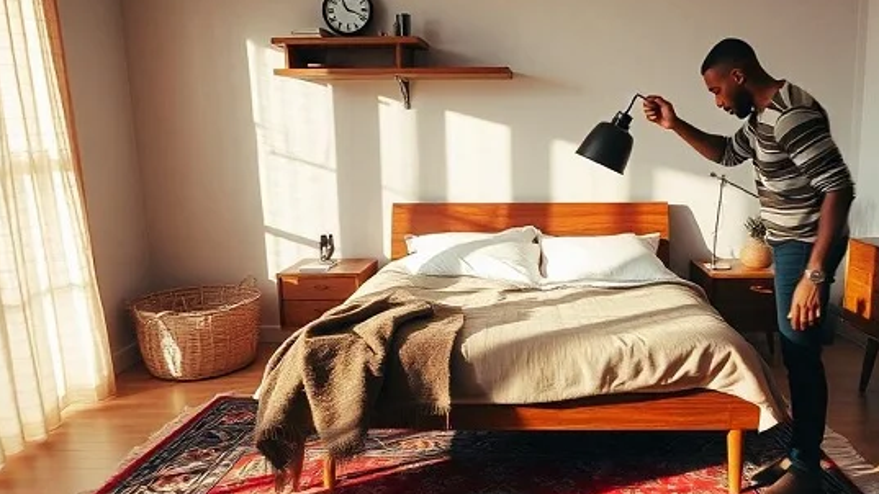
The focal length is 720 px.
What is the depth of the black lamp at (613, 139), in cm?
245.5
